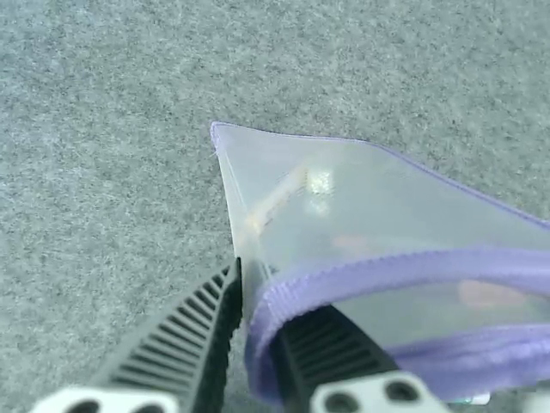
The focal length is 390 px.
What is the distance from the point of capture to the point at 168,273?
0.863ft

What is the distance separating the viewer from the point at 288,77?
0.305 meters

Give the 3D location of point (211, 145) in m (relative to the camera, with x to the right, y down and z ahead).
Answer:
(-0.045, -0.045, 0.285)

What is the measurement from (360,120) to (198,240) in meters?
0.158

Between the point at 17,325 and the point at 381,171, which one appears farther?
the point at 381,171

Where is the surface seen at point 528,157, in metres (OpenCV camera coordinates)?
(0.216, -0.042, 0.330)

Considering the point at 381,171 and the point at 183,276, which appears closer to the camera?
the point at 183,276

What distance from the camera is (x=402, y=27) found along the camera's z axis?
0.333 metres

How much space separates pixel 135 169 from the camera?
272mm

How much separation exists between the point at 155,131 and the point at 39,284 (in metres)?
0.126

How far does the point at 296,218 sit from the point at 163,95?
0.133 metres

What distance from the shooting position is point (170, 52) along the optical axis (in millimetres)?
293

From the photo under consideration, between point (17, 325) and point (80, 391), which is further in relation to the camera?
point (17, 325)

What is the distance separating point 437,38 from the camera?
13.27 inches

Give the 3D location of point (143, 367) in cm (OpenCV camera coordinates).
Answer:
(-2.7, 3.4, 8.3)

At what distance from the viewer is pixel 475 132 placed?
1.069 ft

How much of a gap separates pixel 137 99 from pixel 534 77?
0.340 metres

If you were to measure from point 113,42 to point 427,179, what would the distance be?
0.257 meters

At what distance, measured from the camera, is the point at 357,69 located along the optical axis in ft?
1.042

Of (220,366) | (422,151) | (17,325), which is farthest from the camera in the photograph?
(422,151)

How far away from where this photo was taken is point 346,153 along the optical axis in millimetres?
292

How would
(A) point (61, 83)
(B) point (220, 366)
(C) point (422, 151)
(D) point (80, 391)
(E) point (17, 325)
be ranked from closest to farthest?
(D) point (80, 391) < (B) point (220, 366) < (E) point (17, 325) < (A) point (61, 83) < (C) point (422, 151)

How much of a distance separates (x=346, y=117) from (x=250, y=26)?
10.5cm
